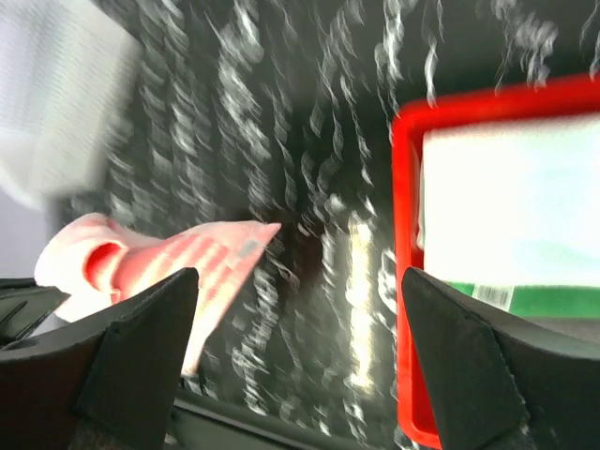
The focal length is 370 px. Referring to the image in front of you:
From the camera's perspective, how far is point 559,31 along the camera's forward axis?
310 mm

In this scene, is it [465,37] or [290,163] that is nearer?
[465,37]

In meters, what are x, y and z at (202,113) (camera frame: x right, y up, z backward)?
(-0.144, 0.163, -0.517)

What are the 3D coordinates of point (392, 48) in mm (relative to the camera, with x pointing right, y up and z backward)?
(92, 188, -380)

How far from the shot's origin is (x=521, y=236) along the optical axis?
0.282 m

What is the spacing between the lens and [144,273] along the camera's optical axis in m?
0.313

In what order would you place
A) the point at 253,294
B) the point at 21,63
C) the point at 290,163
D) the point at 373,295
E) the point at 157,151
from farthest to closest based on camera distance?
the point at 21,63 > the point at 157,151 > the point at 253,294 > the point at 290,163 > the point at 373,295

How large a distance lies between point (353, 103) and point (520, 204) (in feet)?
0.676

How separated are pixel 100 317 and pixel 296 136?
37.7 centimetres

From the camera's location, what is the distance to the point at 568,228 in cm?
26.8

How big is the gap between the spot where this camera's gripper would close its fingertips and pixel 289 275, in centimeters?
31.9

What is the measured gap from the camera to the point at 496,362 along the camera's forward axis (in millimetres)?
79

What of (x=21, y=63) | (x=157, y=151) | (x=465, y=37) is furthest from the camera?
(x=21, y=63)

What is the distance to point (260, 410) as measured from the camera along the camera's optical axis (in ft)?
1.660

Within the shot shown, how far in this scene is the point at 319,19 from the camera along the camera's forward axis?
1.371 feet

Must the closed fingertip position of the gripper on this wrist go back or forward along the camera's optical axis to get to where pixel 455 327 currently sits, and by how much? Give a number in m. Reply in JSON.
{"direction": "back", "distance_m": 0.049}

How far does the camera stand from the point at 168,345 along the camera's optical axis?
117 millimetres

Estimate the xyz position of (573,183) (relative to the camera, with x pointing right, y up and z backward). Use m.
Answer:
(0.197, 0.033, -0.265)

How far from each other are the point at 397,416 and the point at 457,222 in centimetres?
24.2

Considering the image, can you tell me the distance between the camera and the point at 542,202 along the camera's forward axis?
10.84 inches

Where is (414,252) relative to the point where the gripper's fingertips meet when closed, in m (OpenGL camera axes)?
(0.096, -0.001, -0.163)

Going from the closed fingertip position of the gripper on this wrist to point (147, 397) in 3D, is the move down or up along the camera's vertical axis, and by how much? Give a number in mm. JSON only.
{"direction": "down", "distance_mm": 28}

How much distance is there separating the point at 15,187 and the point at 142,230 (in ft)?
0.712

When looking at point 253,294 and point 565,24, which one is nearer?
point 565,24

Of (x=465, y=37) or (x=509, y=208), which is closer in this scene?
(x=509, y=208)

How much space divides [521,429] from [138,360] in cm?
9.0
